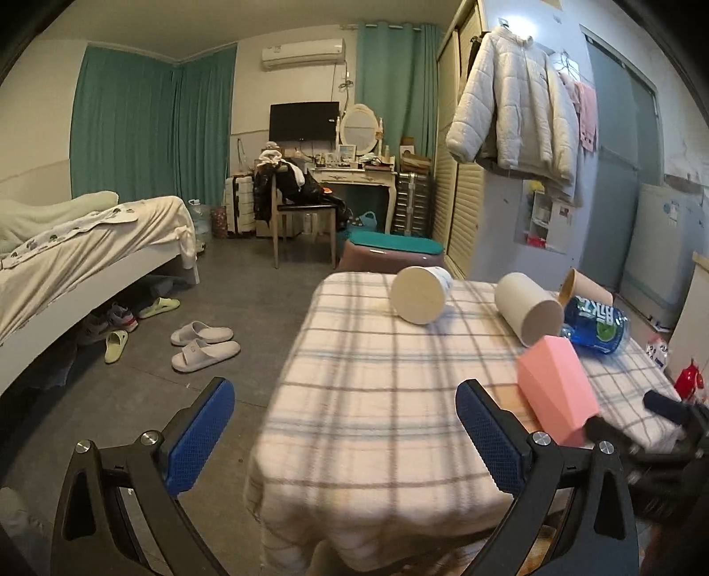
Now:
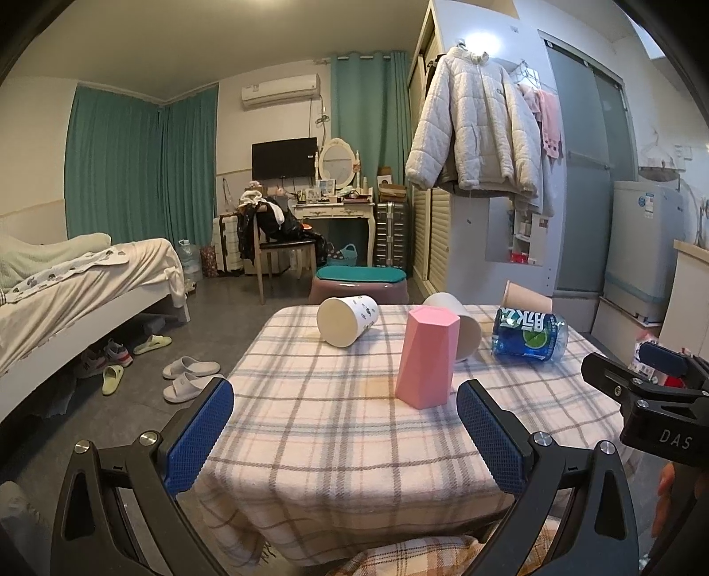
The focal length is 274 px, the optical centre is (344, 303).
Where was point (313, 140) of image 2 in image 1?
[336, 104]
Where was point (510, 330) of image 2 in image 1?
[587, 321]
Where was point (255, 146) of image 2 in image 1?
[274, 107]
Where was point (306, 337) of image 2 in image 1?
[374, 310]
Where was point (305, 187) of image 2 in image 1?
[324, 151]
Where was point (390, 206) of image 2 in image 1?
[413, 177]
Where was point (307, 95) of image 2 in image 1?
[332, 60]
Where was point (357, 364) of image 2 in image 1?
[444, 346]
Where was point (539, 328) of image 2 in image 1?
[610, 321]
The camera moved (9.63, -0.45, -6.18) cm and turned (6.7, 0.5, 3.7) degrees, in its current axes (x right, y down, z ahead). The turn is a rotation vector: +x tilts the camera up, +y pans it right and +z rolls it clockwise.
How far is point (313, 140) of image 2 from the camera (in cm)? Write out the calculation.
In image 1: (336, 104)
Lens distortion: too large to triangulate
Estimated depth ≈ 244.2 cm
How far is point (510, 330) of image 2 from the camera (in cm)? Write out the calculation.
In image 1: (587, 321)
Lens distortion: too large to triangulate
Estimated depth ≈ 31.1 cm
